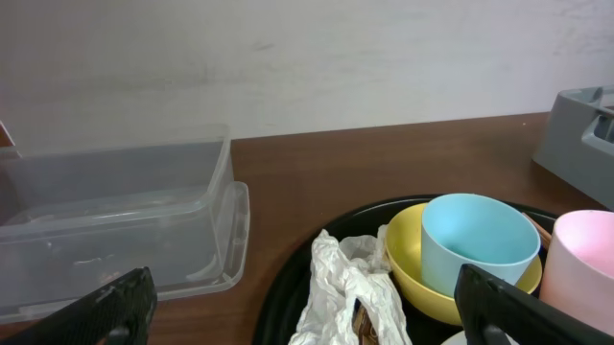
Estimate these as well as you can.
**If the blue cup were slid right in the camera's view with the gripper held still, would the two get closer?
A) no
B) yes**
A

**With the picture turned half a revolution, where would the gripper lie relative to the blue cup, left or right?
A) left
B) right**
B

